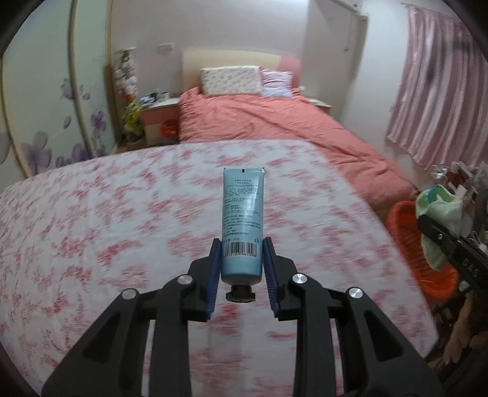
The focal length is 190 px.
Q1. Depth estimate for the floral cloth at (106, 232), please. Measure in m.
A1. Roughly 0.221 m

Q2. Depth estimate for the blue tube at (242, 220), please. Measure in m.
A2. Roughly 0.119 m

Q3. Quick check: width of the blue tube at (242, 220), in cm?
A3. Roughly 2.5 cm

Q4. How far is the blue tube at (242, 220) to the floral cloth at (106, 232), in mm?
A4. Roughly 228 mm

